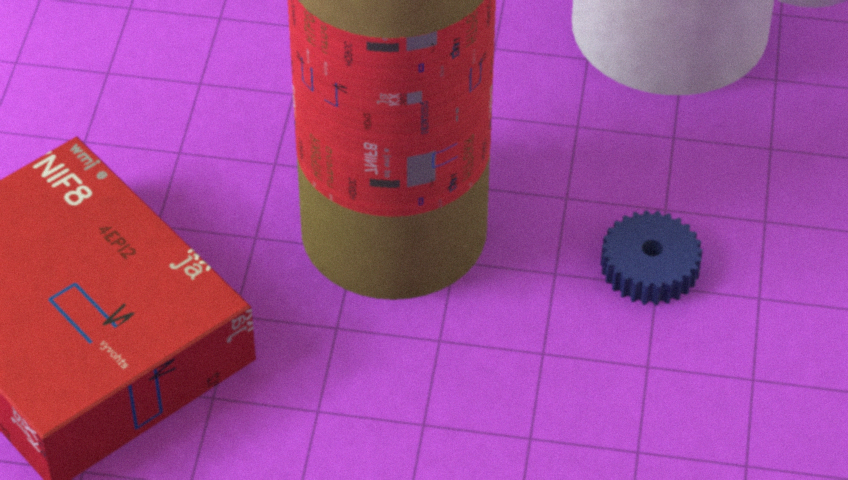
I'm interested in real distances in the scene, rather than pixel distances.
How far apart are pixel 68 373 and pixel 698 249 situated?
0.658 ft

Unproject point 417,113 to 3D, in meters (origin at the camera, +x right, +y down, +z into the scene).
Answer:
(-0.002, -0.036, 0.657)

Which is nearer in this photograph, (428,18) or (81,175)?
(428,18)

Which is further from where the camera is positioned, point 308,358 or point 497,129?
point 497,129

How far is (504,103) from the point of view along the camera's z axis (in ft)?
2.544

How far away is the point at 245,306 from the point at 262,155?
0.296 feet

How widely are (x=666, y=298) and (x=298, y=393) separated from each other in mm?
119

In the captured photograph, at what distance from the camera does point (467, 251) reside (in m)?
0.719

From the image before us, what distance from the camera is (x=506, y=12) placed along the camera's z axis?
80.4 centimetres

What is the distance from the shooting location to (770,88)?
0.780 m

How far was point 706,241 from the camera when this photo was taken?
28.99 inches

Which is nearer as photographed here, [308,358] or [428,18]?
[428,18]

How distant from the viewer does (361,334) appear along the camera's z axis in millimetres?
711

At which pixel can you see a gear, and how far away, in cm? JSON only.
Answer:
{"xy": [651, 257], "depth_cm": 72.0}

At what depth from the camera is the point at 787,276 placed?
2.385 feet

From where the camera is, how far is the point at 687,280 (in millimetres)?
717

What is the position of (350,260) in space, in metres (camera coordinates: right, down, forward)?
(-0.023, 0.006, 0.710)

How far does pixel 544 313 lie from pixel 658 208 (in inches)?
2.29
